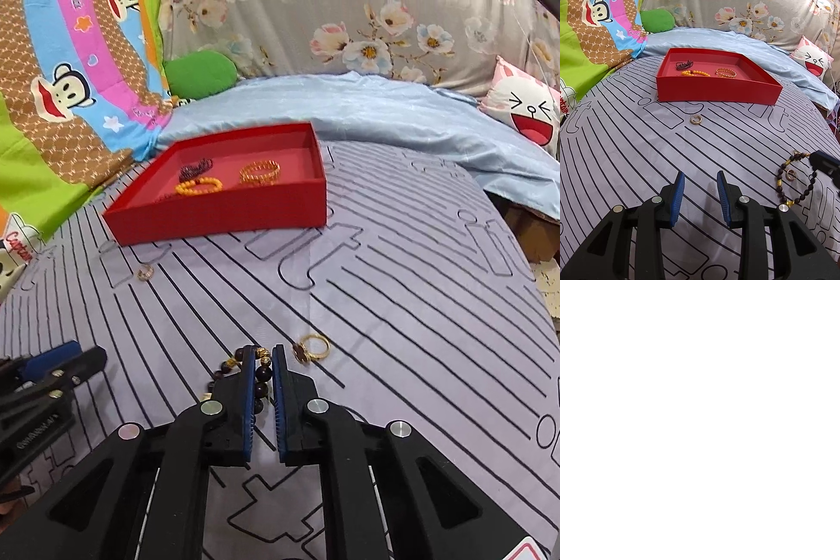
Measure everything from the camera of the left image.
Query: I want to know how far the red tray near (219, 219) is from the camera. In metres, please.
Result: Roughly 0.249 m.
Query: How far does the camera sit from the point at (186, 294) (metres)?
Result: Roughly 0.217 m.
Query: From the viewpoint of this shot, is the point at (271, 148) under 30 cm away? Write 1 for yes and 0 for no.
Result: 0
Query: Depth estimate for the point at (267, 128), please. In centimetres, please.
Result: Roughly 38.9 cm.
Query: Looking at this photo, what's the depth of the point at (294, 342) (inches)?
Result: Roughly 6.9 in.
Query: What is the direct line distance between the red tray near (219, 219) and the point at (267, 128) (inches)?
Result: Roughly 9.5 in.
